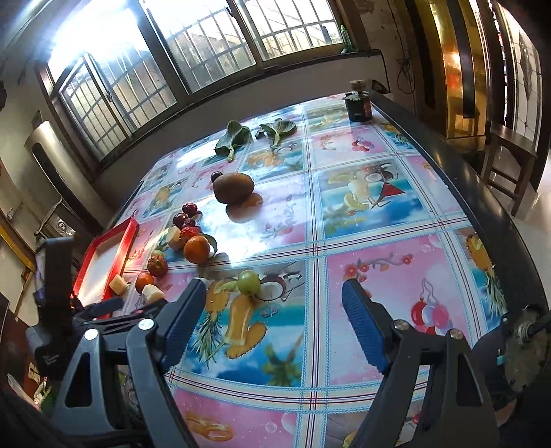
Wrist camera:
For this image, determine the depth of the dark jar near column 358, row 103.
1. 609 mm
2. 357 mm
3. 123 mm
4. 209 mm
2. 357 mm
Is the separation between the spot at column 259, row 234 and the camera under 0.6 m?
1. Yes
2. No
1. Yes
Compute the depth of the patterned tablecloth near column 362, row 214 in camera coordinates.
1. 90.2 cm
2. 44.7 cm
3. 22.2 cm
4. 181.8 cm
3. 22.2 cm
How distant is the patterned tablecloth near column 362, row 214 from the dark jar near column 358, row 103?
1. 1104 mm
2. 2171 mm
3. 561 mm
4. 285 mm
4. 285 mm
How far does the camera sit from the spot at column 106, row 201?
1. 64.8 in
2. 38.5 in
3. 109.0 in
1. 64.8 in
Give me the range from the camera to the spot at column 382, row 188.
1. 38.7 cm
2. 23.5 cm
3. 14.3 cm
2. 23.5 cm
